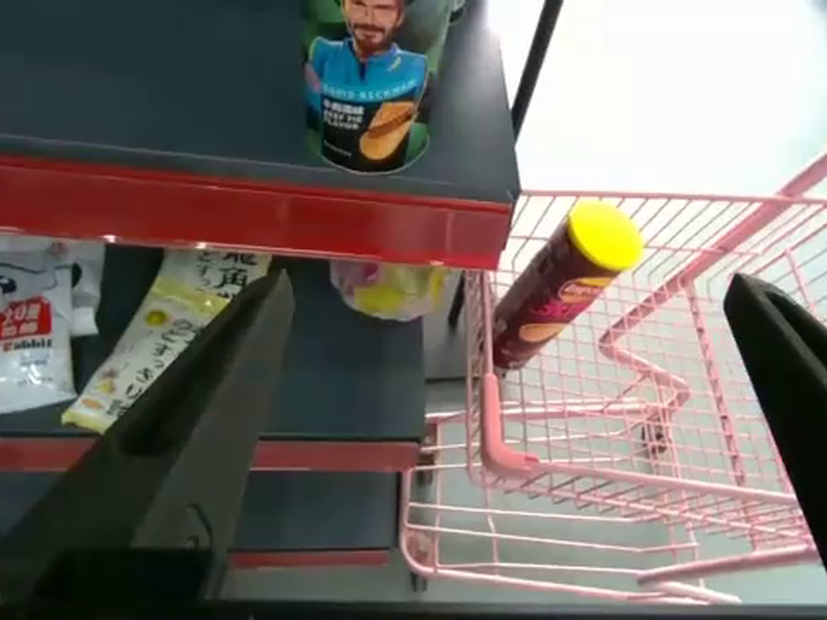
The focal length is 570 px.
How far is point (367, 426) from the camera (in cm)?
63.1
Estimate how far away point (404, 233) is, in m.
0.290
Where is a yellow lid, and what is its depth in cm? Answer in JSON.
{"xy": [605, 235], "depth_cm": 44.4}
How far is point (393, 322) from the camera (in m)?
0.701
